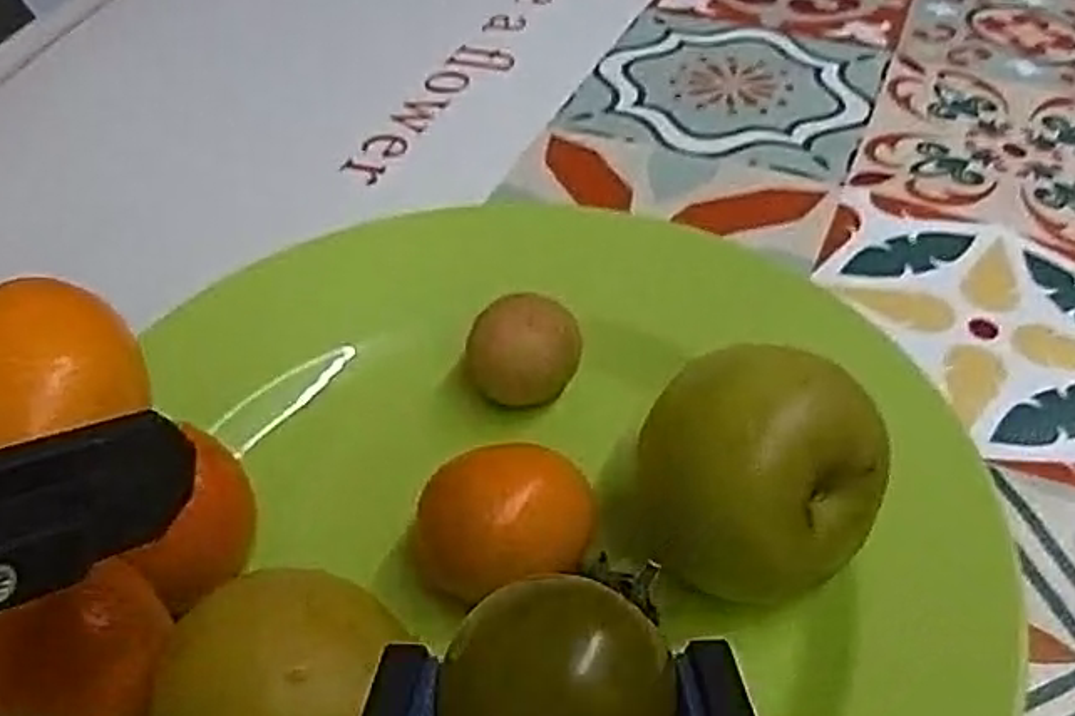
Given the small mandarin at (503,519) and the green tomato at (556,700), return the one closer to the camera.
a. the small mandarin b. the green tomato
b
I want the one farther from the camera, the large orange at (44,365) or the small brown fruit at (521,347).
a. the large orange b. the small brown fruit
b
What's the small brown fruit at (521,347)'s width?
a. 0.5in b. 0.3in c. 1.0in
c
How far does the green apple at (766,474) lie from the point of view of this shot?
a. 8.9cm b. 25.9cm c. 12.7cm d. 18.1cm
d
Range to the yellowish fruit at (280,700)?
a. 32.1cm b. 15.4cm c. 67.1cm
b
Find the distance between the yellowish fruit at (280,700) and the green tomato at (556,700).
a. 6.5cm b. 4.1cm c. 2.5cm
a
